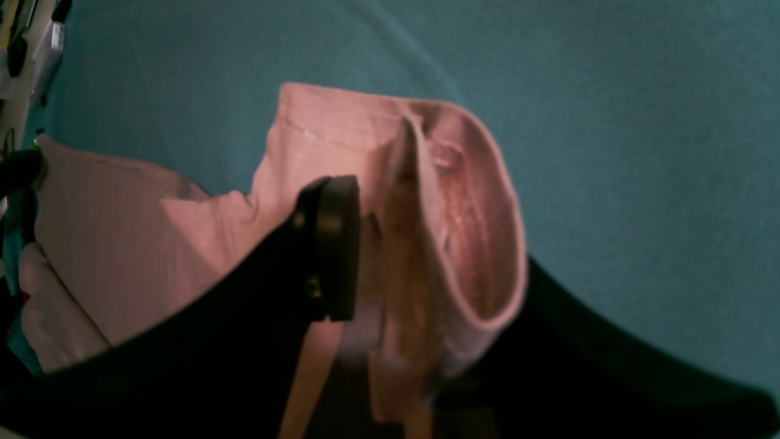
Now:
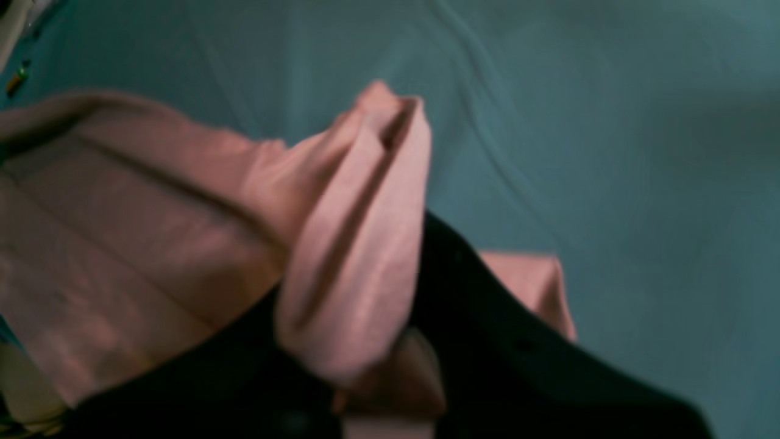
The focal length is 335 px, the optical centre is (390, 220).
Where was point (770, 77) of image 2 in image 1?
out of view
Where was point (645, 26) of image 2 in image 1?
out of view
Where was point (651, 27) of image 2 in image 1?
out of view
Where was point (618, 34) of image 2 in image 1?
out of view
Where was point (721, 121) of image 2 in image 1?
out of view
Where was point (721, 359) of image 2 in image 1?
out of view
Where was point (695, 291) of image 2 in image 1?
out of view
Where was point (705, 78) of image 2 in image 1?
out of view
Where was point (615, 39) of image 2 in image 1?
out of view
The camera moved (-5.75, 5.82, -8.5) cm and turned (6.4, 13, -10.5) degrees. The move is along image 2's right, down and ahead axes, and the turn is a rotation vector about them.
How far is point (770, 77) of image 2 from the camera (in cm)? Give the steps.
In image 1: out of view, so can't triangulate
Depth ≈ 13.9 cm
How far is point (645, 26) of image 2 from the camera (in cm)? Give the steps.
In image 1: out of view, so can't triangulate
Depth ≈ 15.8 cm
